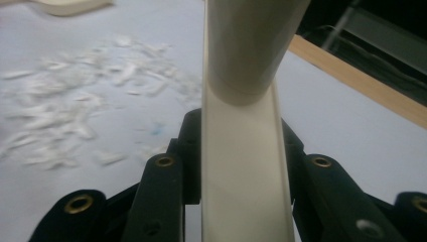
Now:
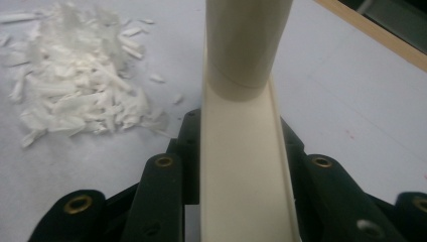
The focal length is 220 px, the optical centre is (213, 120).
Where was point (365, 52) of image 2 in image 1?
[302, 76]
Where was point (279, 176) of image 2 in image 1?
moved
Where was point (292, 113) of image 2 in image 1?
hidden
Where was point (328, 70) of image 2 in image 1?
hidden
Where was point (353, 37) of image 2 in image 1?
[294, 64]
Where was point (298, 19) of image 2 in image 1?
hidden
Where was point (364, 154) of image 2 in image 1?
hidden
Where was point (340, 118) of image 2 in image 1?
hidden
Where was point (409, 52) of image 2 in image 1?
[348, 72]
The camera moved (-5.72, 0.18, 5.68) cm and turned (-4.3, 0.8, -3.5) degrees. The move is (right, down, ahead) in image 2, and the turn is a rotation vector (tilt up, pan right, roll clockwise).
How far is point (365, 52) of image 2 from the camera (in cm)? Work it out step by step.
Match in image 1: (302, 76)
Lens distortion: small
Corrected for the turn = (302, 76) rotated by (4.3, -0.8, 3.5) degrees = (303, 64)
Shift in x = 303 - 365 = -62 px
Pixels from centre = 303 - 213 = 90 px
Depth = (focal length * move right - pixels from centre * move ahead) / shift = (220 * (-5.72) - 90 * 5.68) / (-62) = (-1258.4 - 511.2) / (-62) = -1769.6 / (-62) = 28.5 cm
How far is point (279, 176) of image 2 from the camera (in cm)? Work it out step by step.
Match in image 1: it moved, so can't triangulate
Estimated depth ~ 7.3 cm
